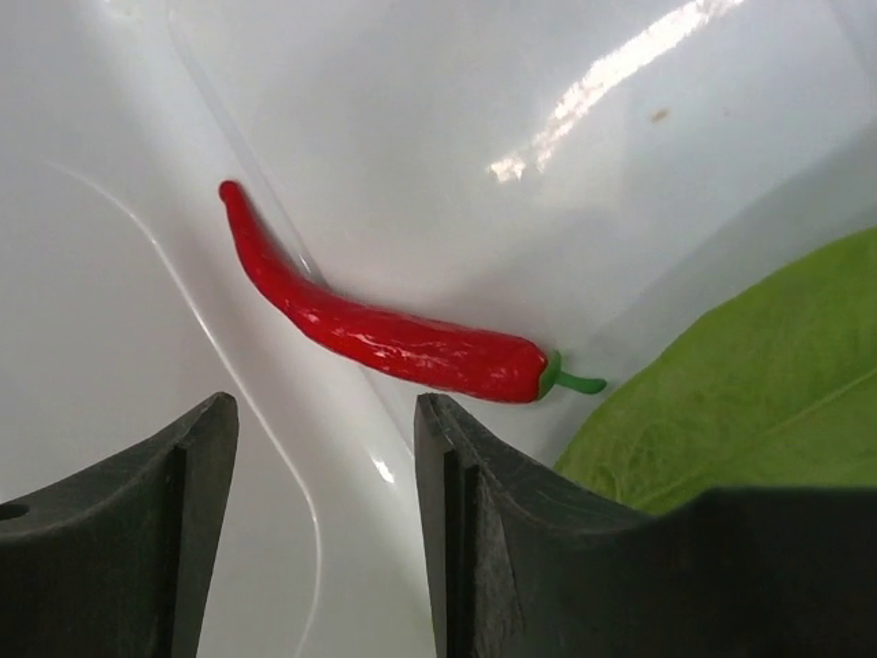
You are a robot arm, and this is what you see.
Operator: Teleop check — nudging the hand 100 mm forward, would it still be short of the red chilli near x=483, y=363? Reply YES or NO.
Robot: NO.
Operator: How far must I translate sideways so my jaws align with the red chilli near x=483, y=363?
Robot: Probably 5.5 cm right.
